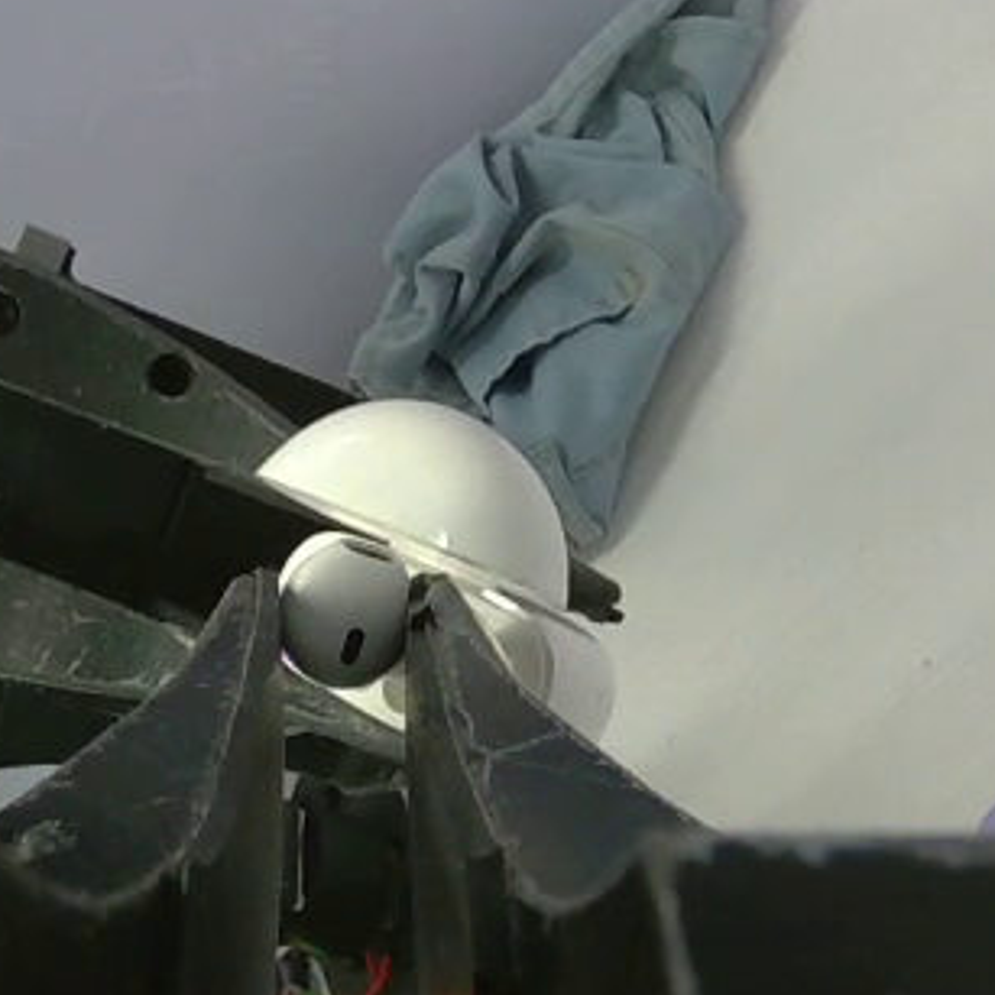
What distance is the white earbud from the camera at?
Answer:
approximately 5 inches
